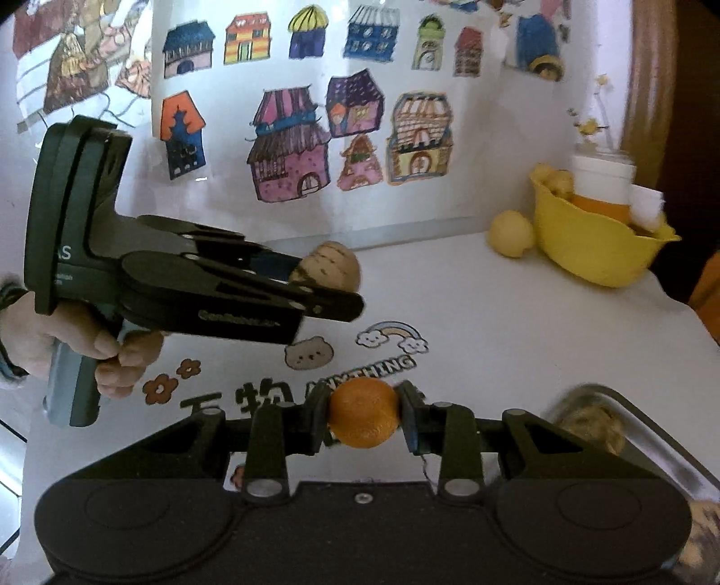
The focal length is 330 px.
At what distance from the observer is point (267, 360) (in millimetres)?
256

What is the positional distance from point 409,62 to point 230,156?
0.650 ft

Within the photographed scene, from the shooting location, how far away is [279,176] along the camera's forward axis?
0.974 ft

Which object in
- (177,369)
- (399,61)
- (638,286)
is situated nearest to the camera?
(177,369)

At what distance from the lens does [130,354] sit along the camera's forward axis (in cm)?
15.1

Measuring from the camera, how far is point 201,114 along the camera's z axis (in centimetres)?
23.3

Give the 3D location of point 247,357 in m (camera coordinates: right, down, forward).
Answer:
(-0.093, 0.038, 0.256)

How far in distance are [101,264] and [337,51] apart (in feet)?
0.865

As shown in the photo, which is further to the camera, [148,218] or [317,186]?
[317,186]

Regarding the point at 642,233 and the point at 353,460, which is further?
the point at 642,233

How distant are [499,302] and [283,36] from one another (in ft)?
1.063

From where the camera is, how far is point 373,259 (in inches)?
14.59

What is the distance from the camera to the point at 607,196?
0.955ft

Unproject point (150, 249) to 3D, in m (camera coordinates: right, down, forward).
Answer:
(-0.104, -0.030, 0.138)

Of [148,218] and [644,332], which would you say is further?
[644,332]

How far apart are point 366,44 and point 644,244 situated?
0.347 metres

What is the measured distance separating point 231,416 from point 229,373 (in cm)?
4.0

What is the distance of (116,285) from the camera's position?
0.372 feet

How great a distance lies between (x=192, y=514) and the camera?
4.4 cm

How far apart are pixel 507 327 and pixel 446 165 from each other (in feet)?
0.639

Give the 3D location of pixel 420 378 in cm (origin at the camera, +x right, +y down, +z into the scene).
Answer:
(4.2, 5.1, 24.6)

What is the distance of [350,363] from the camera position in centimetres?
25.6

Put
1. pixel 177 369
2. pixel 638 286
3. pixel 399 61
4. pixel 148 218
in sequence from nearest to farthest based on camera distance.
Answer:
pixel 148 218, pixel 177 369, pixel 399 61, pixel 638 286
